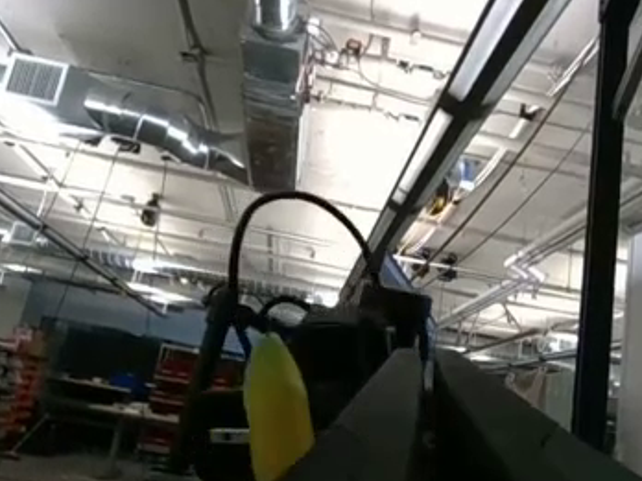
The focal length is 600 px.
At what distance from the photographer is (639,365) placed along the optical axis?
3406 mm

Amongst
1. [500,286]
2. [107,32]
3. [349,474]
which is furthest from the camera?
[500,286]

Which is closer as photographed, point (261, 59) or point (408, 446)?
point (408, 446)

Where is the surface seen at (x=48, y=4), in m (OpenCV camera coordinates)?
(-1.246, -1.085, 2.921)

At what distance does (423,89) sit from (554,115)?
667 millimetres

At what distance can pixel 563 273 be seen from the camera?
13.649ft

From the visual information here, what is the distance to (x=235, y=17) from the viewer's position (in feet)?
8.98

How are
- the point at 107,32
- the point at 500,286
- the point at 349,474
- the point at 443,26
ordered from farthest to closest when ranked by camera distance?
1. the point at 500,286
2. the point at 107,32
3. the point at 443,26
4. the point at 349,474

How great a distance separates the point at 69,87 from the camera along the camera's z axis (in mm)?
3129

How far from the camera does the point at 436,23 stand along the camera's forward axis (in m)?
2.48

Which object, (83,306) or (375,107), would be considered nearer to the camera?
(375,107)

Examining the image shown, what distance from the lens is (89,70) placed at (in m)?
3.28

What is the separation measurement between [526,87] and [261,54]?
1.25m

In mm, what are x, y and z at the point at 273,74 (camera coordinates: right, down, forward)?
(-193, -705, 2618)

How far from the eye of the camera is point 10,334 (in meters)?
4.59

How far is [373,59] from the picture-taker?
277.1 cm

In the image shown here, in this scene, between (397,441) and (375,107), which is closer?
(397,441)

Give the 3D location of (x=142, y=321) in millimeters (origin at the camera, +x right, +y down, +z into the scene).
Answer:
(-1410, 656, 4894)

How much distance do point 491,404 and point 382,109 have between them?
3.06m

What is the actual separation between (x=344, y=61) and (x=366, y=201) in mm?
1339

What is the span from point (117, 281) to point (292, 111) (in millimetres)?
2765

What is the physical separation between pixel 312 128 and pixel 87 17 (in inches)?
47.43

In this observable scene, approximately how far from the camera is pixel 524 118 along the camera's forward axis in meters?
2.98
